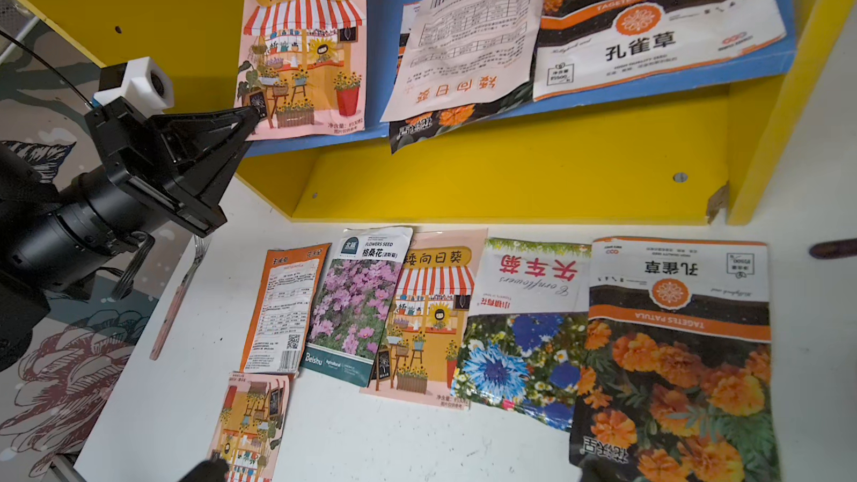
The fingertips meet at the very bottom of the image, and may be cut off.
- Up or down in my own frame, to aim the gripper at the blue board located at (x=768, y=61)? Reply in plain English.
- In the gripper frame, pointing straight at the blue board located at (x=768, y=61) requires the gripper to move up.
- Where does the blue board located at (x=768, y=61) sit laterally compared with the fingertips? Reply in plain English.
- With respect to the gripper tips, the lateral displacement of the blue board located at (x=768, y=61) is 178 mm right.
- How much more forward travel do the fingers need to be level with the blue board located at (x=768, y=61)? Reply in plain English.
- The fingertips would draw even with the blue board located at (x=768, y=61) after a forward move of 136 mm.
